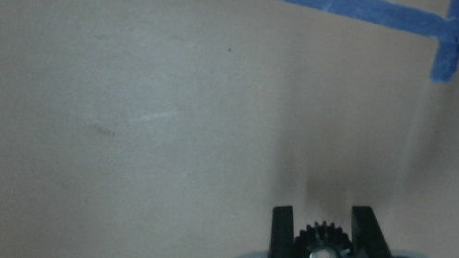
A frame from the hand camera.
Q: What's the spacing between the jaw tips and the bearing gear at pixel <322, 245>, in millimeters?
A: Around 13 millimeters, I'd say.
